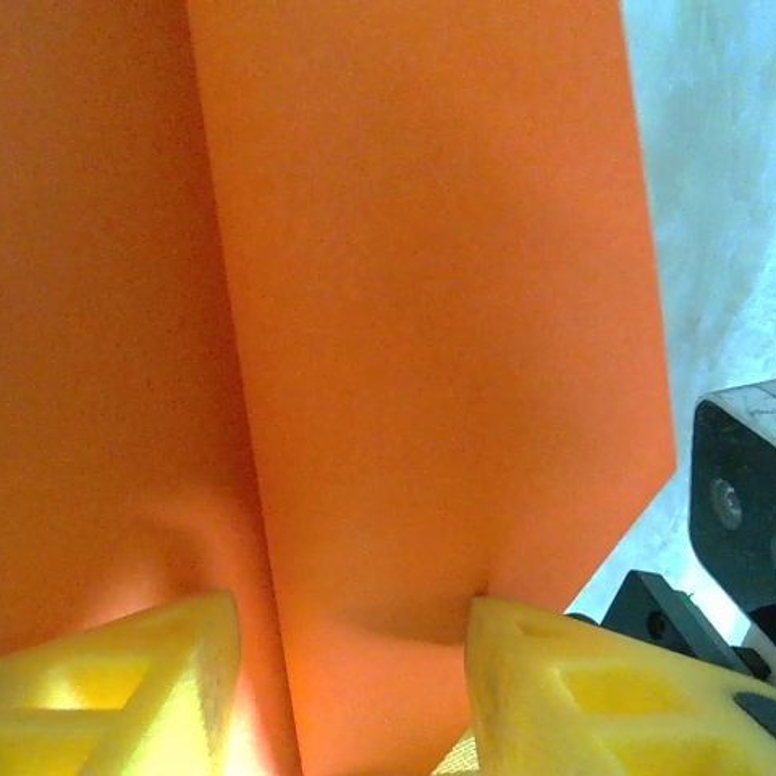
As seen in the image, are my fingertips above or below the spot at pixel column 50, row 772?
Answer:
Above.
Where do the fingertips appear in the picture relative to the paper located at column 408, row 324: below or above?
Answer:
Below.
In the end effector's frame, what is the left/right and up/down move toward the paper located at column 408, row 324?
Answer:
Right: 0.7 centimeters, up: 4.5 centimeters.
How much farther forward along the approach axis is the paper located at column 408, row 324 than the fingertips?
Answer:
Roughly 0.6 centimeters.
